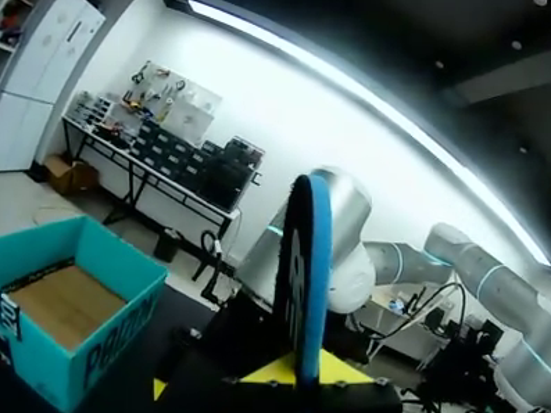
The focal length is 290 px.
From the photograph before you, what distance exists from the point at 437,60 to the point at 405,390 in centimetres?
381.0

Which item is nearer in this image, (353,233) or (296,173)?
(353,233)

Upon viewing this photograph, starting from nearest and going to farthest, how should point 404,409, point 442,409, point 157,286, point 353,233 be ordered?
point 353,233 < point 157,286 < point 404,409 < point 442,409

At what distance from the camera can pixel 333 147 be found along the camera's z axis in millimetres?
3180

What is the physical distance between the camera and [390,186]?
320.5 centimetres

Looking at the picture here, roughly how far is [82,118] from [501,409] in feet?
23.793

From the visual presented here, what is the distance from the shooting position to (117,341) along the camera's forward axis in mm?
450

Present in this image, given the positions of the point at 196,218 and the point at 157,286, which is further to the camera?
the point at 196,218

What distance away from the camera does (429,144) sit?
111.94 inches

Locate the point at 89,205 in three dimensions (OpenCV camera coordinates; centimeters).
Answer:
(-214.9, -8.6, 289.2)

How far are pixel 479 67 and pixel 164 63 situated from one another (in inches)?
137.88

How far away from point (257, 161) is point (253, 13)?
168.1 centimetres

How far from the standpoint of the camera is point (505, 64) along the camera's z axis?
1.670 meters

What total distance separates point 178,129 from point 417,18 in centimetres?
269.5

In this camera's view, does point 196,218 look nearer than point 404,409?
No

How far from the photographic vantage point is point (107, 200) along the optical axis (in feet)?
10.842

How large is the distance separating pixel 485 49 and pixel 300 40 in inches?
73.26

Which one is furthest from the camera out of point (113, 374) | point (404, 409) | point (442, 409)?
point (442, 409)

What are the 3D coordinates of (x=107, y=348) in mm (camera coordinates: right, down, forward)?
(-303, 233, 407)

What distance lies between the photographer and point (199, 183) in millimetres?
2799

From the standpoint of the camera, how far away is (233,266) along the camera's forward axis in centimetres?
330.5

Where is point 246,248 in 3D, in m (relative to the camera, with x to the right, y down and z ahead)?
(-0.330, 0.470, 3.263)

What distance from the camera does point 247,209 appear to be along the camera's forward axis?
3225mm
